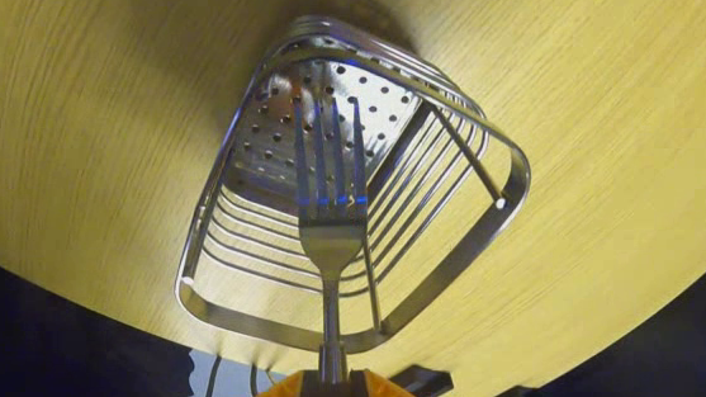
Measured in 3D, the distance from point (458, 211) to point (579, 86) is 4.1in.
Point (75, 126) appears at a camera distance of 7.1in.
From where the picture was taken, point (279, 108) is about 7.2in away.
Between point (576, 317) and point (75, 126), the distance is 15.3in.
